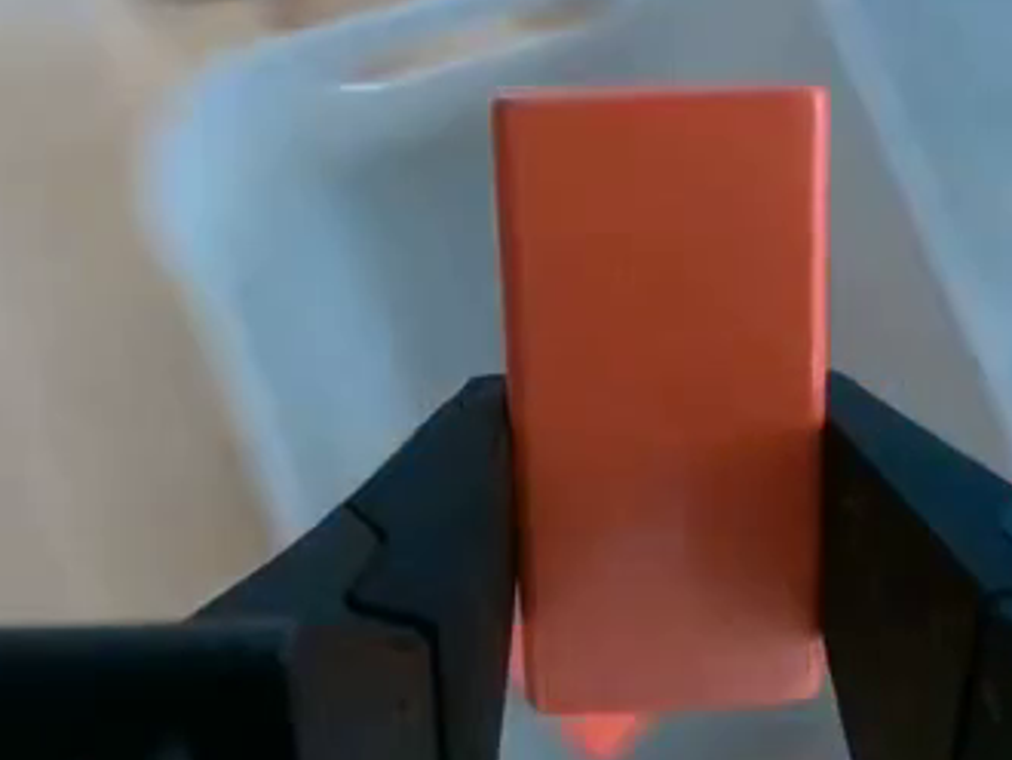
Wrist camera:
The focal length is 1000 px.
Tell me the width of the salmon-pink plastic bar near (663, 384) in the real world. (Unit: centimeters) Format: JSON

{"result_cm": 2.8}

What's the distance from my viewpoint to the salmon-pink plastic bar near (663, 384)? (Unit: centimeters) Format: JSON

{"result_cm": 8.8}

